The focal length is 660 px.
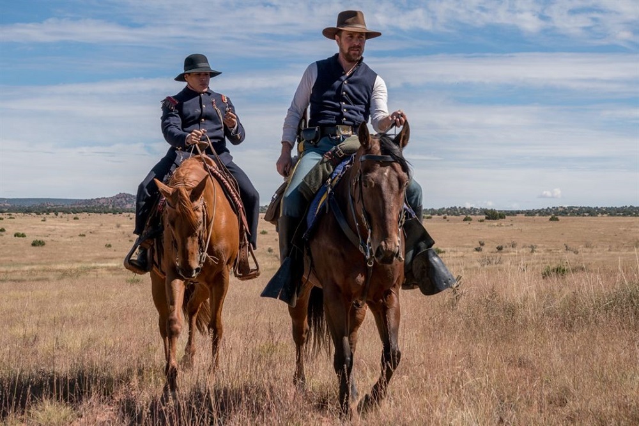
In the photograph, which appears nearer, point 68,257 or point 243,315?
point 243,315

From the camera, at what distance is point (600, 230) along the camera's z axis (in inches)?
2297

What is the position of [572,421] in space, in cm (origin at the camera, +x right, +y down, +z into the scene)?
(215, 177, 564)

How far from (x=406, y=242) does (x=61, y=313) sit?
9261 millimetres

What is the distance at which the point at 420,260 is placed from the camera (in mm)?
6156

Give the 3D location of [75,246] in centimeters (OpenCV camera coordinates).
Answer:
(-1660, 228, 4509)

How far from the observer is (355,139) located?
6.39 meters

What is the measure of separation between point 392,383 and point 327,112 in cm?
280

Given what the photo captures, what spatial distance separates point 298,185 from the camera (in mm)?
6406

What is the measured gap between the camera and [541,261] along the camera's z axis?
26203 millimetres

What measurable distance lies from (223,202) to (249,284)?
12.2 meters

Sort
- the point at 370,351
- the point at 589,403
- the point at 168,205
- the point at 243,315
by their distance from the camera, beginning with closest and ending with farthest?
1. the point at 589,403
2. the point at 168,205
3. the point at 370,351
4. the point at 243,315

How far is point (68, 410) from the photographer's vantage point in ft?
19.9

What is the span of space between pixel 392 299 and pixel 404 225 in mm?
790

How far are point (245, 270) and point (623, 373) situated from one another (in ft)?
14.7

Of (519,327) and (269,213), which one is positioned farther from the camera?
(519,327)

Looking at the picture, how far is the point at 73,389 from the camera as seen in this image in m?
6.91

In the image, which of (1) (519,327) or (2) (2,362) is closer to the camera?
(2) (2,362)

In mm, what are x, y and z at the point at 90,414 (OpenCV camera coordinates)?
(-2086, 1830, 6047)

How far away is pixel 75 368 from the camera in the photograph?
24.6 ft

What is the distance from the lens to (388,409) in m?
5.54

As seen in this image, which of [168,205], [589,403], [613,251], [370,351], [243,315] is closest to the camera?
[589,403]

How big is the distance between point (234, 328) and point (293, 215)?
4937 mm
